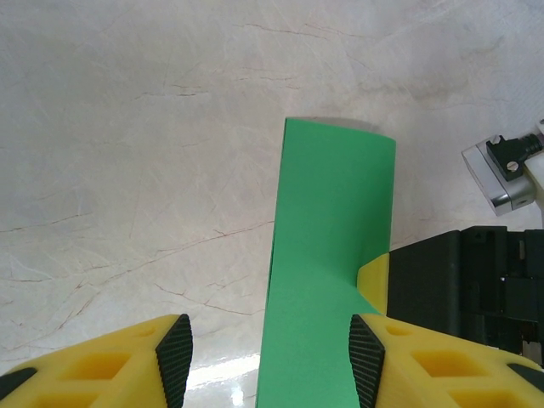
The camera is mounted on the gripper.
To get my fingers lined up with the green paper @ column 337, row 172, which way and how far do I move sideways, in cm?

My estimate is 4.9 cm to the right.

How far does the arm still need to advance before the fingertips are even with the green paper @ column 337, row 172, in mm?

I'd say 154 mm.

